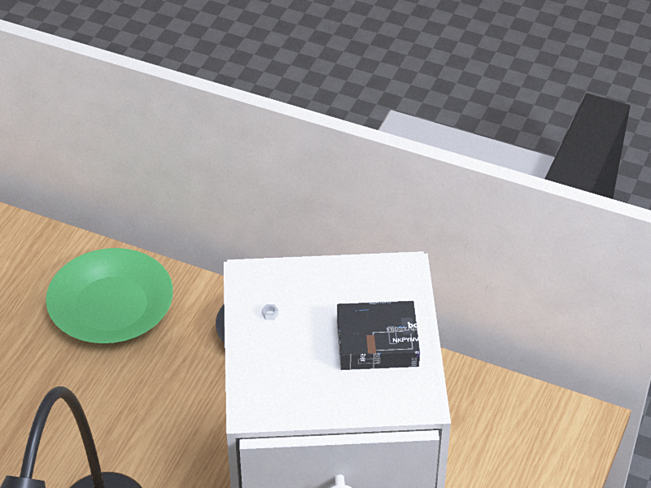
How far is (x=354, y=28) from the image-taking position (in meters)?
4.180

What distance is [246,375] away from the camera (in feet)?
5.507

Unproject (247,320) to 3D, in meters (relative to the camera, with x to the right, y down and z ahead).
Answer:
(-0.084, 0.083, 1.731)

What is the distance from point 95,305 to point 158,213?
0.574 feet

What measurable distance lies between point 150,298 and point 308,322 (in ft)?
1.963

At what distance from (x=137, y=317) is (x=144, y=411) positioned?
16.5 cm

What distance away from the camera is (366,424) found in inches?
64.38

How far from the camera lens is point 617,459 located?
231.0cm

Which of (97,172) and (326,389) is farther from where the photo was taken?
(97,172)

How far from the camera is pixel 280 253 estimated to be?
7.550ft

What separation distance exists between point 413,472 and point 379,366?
0.118 m

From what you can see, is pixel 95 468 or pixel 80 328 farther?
pixel 80 328

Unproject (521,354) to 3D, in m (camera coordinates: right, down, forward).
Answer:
(0.275, 0.155, 2.236)

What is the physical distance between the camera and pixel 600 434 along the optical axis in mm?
2124

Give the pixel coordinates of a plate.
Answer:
[109,295]

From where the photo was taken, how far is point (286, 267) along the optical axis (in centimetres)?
178.4

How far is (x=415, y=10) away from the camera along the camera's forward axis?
4231 millimetres

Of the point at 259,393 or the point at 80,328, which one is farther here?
the point at 80,328
